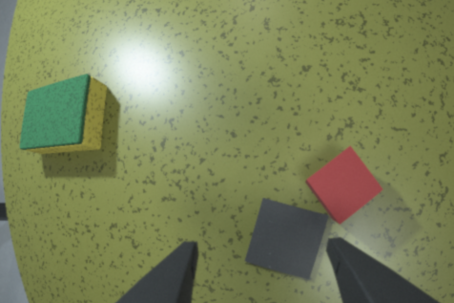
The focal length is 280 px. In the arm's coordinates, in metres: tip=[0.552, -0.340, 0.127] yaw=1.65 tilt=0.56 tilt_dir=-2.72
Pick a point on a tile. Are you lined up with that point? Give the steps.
Tile: pixel (286, 238)
Going straight down, the gripper lands at: (276, 227)
Offset right in the picture ≈ 0.007 m
Offset up in the picture ≈ -0.009 m
Picture right, in the arm's axes = (cos(yaw), sin(yaw)) = (cos(1.65), sin(1.65)) = (-0.079, 0.997)
Picture up, in the arm's axes = (-sin(yaw), cos(yaw)) = (-0.997, -0.079)
Move = offset right · picture right + offset up · picture up = 0.007 · (-0.079, 0.997) + (-0.009) · (-0.997, -0.079) = (0.008, 0.008) m
Goal = tip + move = (0.552, -0.340) + (0.008, 0.008) = (0.560, -0.332) m
Distance to move = √(0.008² + 0.008²) = 0.011 m
Lined up (within 0.02 m)? 0.011 < 0.02, so yes
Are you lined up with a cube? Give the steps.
Cube: pixel (343, 185)
Going straight down, the gripper lands at: (276, 227)
Offset right in the picture ≈ 0.042 m
Offset up in the picture ≈ 0.026 m
Picture right, in the arm's axes = (cos(yaw), sin(yaw)) = (cos(1.65), sin(1.65)) = (-0.079, 0.997)
Picture up, in the arm's axes = (-sin(yaw), cos(yaw)) = (-0.997, -0.079)
Move = offset right · picture right + offset up · picture up = 0.042 · (-0.079, 0.997) + 0.026 · (-0.997, -0.079) = (-0.029, 0.040) m
Goal = tip + move = (0.552, -0.340) + (-0.029, 0.040) = (0.523, -0.300) m
Distance to move = √((-0.029)² + 0.040²) = 0.049 m
Lined up (within 0.02 m)? 0.049 ≥ 0.02, so no
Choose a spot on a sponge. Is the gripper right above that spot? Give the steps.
Sponge: pixel (64, 116)
Going straight down, the gripper lands at: (276, 227)
Offset right in the picture ≈ -0.178 m
Offset up in the picture ≈ 0.084 m
Picture right, in the arm's axes = (cos(yaw), sin(yaw)) = (cos(1.65), sin(1.65)) = (-0.079, 0.997)
Picture up, in the arm's axes = (-sin(yaw), cos(yaw)) = (-0.997, -0.079)
Move = offset right · picture right + offset up · picture up = -0.178 · (-0.079, 0.997) + 0.084 · (-0.997, -0.079) = (-0.070, -0.184) m
Goal = tip + move = (0.552, -0.340) + (-0.070, -0.184) = (0.482, -0.524) m
Distance to move = √((-0.070)² + (-0.184)²) = 0.197 m
Lined up (within 0.02 m)? 0.197 ≥ 0.02, so no
